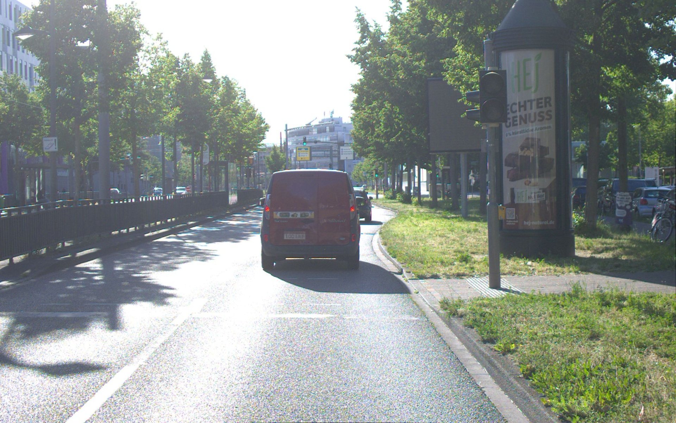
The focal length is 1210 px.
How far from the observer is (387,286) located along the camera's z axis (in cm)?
1894

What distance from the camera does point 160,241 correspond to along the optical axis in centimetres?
3268

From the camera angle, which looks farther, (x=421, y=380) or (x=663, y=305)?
(x=663, y=305)

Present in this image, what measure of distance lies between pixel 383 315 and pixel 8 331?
4499mm

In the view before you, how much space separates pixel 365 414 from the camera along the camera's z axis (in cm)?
844

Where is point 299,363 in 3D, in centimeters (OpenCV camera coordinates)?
(-32, 138, 1077)

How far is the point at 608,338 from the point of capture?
1070 centimetres

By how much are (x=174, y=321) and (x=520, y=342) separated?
4.72 meters

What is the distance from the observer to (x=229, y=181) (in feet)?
228

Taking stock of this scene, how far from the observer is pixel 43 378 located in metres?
9.93

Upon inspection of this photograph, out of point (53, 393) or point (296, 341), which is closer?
point (53, 393)

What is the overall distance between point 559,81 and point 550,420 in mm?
15847

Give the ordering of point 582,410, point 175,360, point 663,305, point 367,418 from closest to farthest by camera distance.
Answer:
point 582,410 → point 367,418 → point 175,360 → point 663,305

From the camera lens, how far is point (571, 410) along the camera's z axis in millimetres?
7491

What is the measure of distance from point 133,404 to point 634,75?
23.5m

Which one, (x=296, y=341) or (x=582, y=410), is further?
(x=296, y=341)

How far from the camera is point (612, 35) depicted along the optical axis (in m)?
27.6

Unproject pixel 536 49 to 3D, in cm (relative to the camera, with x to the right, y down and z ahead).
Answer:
(379, -295, 2279)

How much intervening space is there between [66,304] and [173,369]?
6012mm

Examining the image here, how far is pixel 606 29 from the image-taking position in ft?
84.8

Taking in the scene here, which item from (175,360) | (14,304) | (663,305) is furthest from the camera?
(14,304)

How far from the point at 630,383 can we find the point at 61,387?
4.35 meters

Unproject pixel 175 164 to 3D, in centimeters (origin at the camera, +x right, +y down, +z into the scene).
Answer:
(-580, -154, 4361)
